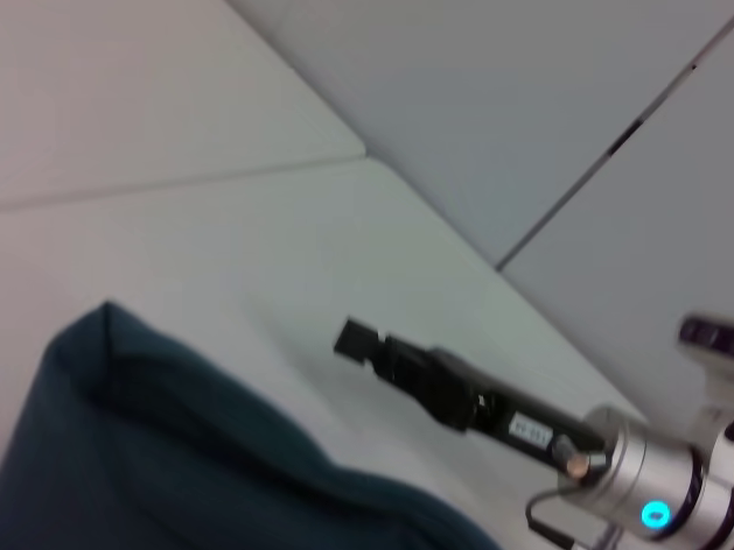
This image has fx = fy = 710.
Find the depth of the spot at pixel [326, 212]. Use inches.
25.2
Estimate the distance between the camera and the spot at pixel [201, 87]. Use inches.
26.7
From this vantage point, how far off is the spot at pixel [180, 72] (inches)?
26.6
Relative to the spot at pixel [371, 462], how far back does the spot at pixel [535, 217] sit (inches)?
10.9
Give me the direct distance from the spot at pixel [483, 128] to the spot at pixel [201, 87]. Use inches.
11.2
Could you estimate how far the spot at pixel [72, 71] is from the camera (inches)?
22.6
